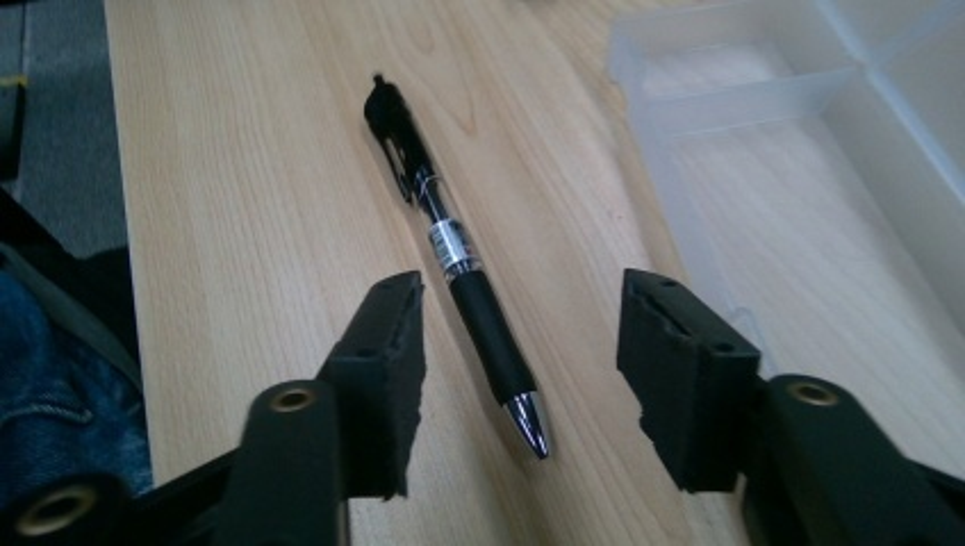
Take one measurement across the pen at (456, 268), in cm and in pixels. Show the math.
Real size ≈ 1.1 cm
Endpoints: (445, 274), (478, 259)
Apparent size = √((478 − 445)² + (274 − 259)²) = 36 px
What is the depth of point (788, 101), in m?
0.171
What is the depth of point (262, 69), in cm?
20.3
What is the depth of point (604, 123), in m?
0.180
